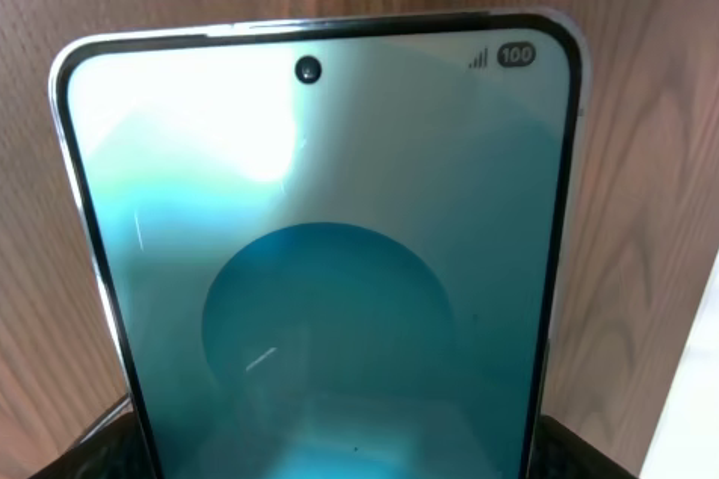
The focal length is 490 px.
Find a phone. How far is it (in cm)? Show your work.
Location: (319, 163)
Opposite edges: (97, 278), (555, 278)
Size in the image = 555 − 97 = 458 px
True size ≈ 7.1 cm
Distance from the camera = focal length × true size / size in the image = 490 × 7.1 / 458 = 7.6 cm
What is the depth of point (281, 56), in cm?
6.4
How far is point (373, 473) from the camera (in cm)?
9.0
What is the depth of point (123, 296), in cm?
7.8
